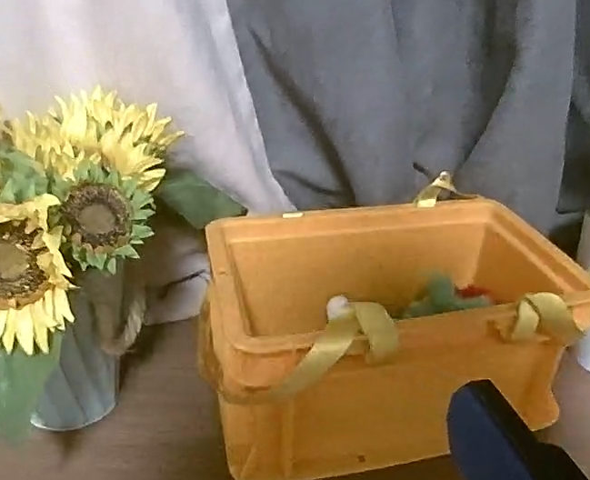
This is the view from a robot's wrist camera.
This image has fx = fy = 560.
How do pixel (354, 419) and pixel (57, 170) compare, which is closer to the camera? pixel (57, 170)
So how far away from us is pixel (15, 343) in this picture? 302mm
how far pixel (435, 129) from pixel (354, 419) 293mm
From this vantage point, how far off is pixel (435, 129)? 533mm
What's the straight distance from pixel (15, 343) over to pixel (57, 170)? 111mm
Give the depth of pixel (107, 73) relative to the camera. 457mm
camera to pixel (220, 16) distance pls 508mm
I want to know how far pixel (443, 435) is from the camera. 421mm
